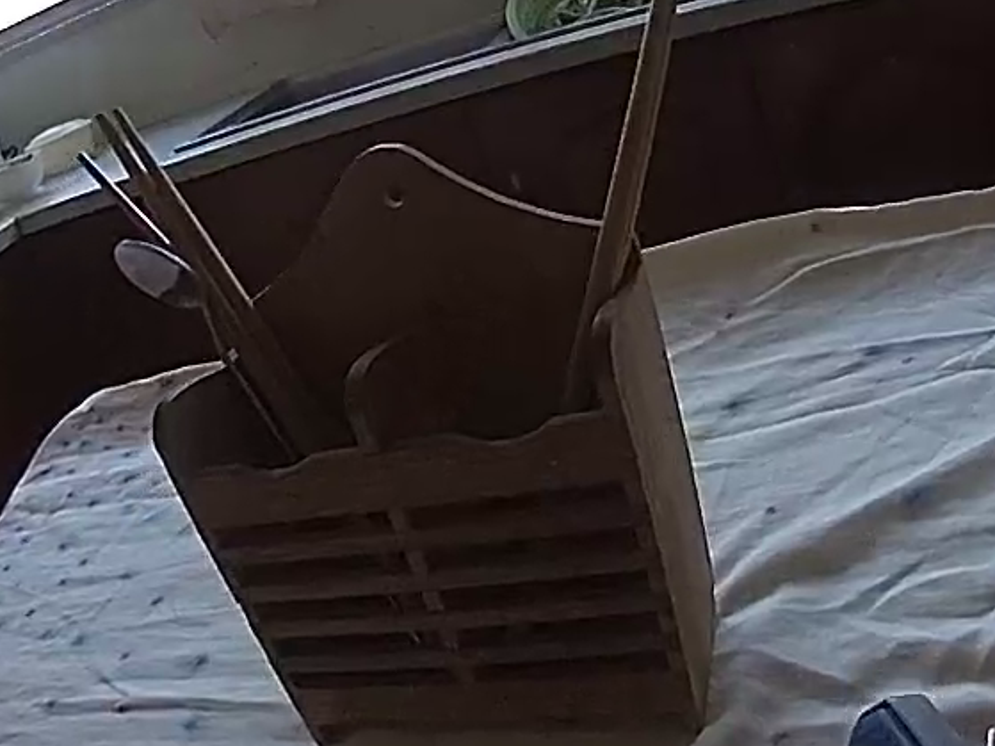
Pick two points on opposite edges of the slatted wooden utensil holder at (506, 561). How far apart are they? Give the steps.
True size ~ 18.6 cm
Edges: (419, 156), (441, 727)
Size in pixels = sqrt((441 - 419)**2 + (727 - 156)**2) = 571 px
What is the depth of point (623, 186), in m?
0.29
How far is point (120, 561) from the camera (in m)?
0.56
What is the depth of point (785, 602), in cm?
35.6
